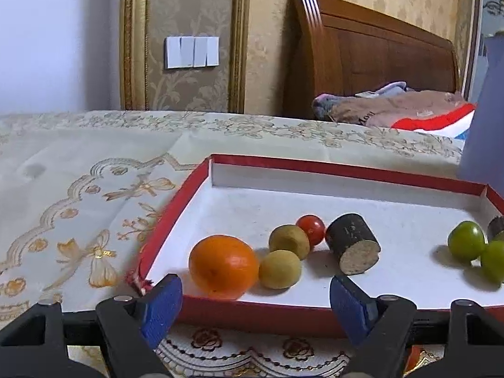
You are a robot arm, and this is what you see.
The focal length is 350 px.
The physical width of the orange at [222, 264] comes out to 4 cm.
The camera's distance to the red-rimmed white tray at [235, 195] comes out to 34 cm.
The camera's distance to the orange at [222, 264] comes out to 20 cm.
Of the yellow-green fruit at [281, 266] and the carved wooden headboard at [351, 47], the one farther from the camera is the carved wooden headboard.
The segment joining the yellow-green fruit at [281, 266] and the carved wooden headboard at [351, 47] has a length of 133 cm.
